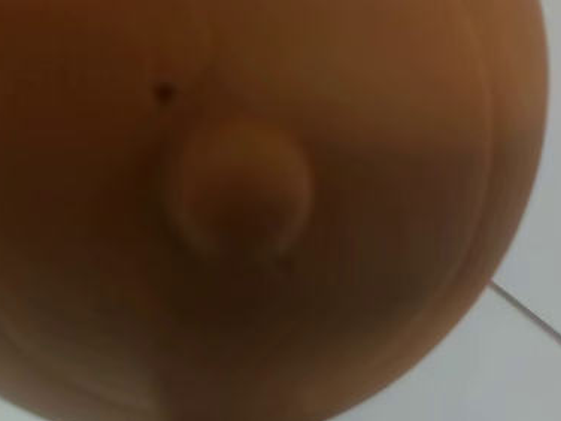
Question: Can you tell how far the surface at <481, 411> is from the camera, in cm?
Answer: 50.9 centimeters.

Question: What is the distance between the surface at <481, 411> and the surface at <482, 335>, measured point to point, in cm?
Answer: 4.5 centimeters.

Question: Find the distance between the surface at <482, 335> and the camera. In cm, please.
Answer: 49.9 centimeters.

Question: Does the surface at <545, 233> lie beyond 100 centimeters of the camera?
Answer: No.

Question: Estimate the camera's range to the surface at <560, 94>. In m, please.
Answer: 0.441 meters.

